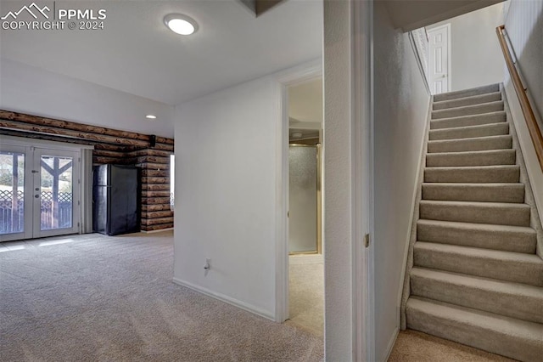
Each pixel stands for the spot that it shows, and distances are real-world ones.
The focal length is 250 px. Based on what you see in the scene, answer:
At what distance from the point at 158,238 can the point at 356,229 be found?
5.53 metres

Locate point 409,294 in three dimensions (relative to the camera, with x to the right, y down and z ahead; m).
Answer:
(1.13, 0.93, 2.03)

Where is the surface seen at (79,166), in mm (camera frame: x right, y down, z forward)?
(-4689, -342, 6035)

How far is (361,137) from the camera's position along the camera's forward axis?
1.06 metres

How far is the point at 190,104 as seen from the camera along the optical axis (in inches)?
116

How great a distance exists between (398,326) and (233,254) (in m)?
1.52

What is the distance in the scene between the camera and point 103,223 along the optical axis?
5980 mm

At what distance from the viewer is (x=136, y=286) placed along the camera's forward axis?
2.87 meters

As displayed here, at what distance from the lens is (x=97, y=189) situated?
6164 mm

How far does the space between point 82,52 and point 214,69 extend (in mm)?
961

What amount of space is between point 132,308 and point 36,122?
425 cm

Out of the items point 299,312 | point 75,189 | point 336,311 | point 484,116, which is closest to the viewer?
point 336,311

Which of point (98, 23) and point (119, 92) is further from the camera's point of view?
point (119, 92)

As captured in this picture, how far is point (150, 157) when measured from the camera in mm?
6461

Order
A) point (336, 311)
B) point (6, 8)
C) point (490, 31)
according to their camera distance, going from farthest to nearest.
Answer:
point (490, 31), point (6, 8), point (336, 311)

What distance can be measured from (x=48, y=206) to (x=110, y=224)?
4.38 ft

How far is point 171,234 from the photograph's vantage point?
6.01 metres

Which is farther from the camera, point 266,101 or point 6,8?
point 266,101

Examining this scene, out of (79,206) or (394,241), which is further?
(79,206)

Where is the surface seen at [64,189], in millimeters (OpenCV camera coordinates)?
(-4892, 190, 5832)

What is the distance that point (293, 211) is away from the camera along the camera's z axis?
4.52 meters

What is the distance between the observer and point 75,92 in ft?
10.7

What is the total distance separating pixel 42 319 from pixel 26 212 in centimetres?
438
